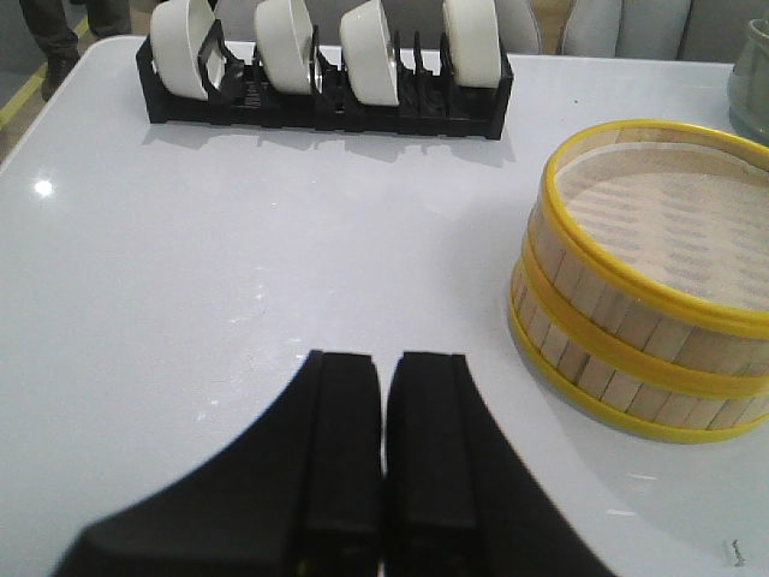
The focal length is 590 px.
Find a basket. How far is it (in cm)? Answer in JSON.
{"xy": [639, 285], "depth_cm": 34.3}
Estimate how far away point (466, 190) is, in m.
0.616
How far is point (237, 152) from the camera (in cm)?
64.0
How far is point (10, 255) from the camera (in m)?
0.507
